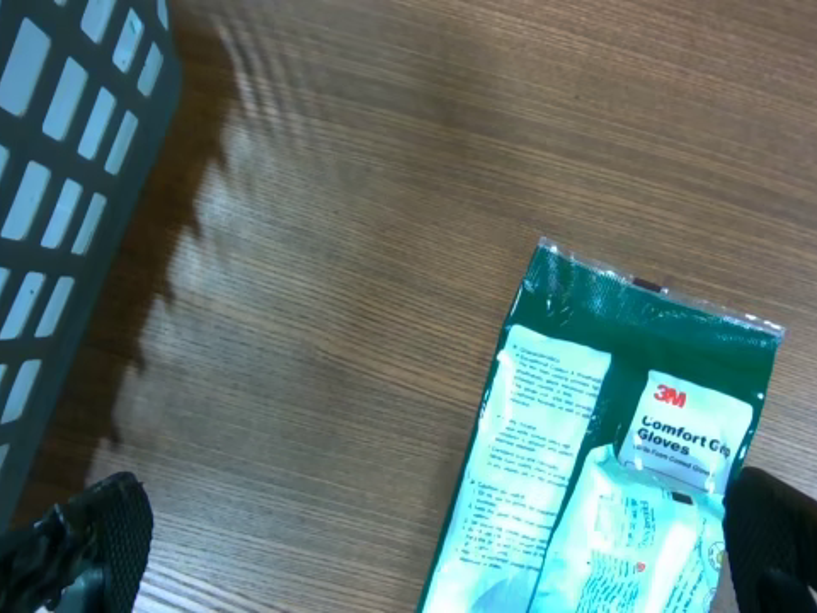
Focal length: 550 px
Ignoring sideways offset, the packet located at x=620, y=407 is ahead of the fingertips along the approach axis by 15 centimeters.
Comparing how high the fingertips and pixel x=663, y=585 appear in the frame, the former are higher.
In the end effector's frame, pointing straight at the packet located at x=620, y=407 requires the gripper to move down.
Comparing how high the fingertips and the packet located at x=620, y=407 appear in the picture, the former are lower.
